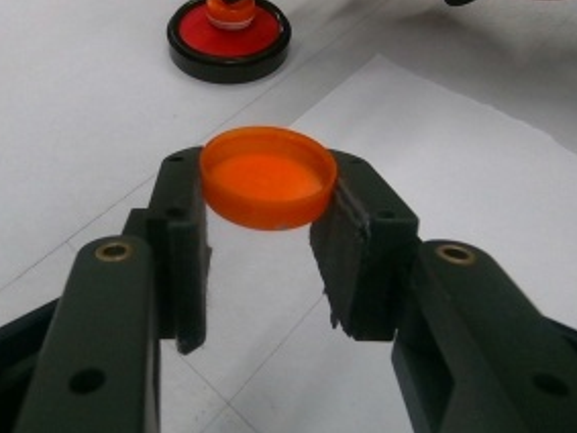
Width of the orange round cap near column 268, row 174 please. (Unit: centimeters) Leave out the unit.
3.1
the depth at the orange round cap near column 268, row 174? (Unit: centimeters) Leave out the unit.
10.8
